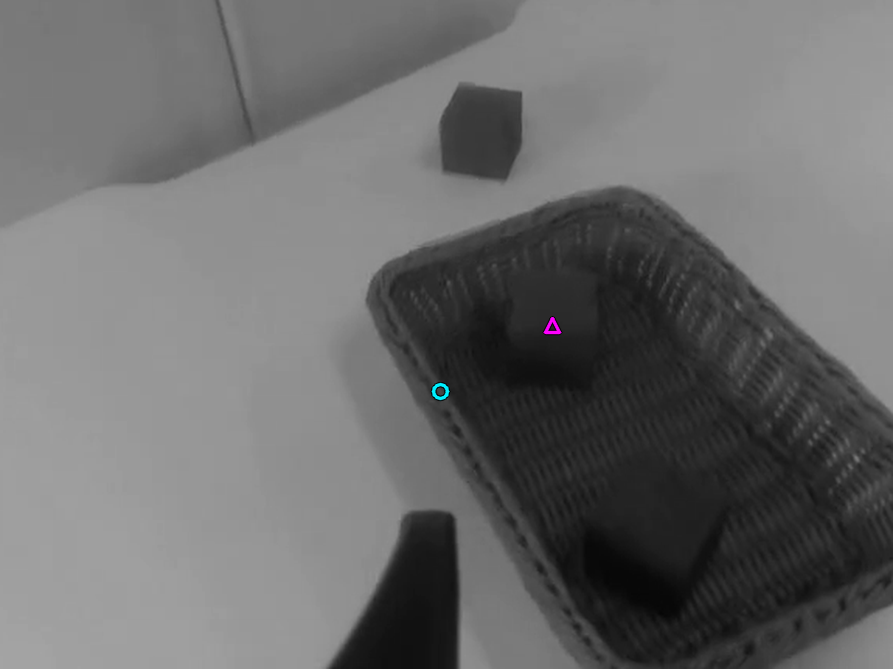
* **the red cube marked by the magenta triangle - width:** 0.050 meters.
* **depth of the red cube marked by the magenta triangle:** 0.525 meters.
